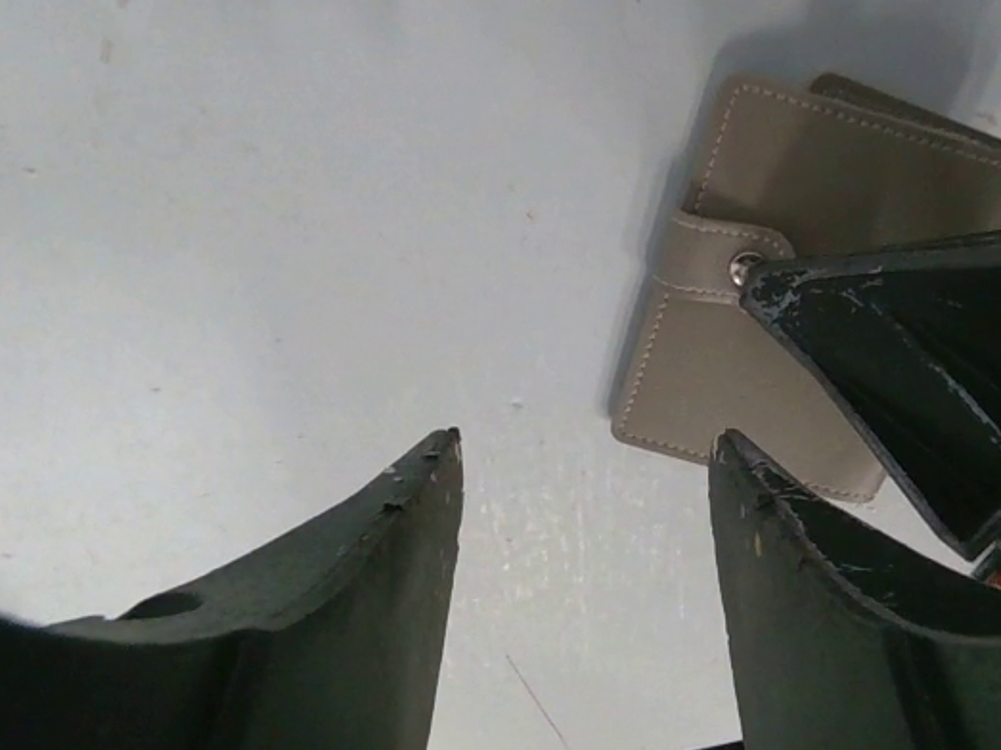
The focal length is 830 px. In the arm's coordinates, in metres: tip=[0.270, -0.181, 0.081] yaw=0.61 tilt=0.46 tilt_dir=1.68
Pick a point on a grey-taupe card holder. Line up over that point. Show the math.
Grey-taupe card holder: pixel (837, 173)
Going straight down, the gripper lands at: (519, 293)
Error right in the image ~ 0.082 m
Error up in the image ~ 0.028 m
Image right, in the arm's axes = (cos(yaw), sin(yaw)) = (cos(0.61), sin(0.61)) = (0.820, 0.573)
Image up, in the arm's axes = (-sin(yaw), cos(yaw)) = (-0.573, 0.820)
Move = error right * image right + error up * image up = 0.082 * (0.820, 0.573) + 0.028 * (-0.573, 0.820) = (0.051, 0.070) m
Target = tip + move = (0.270, -0.181) + (0.051, 0.070) = (0.321, -0.111) m
Distance to move = sqrt(0.051**2 + 0.070**2) = 0.087 m
Lined up before the move (within 0.02 m)? 0.087 >= 0.02, so no
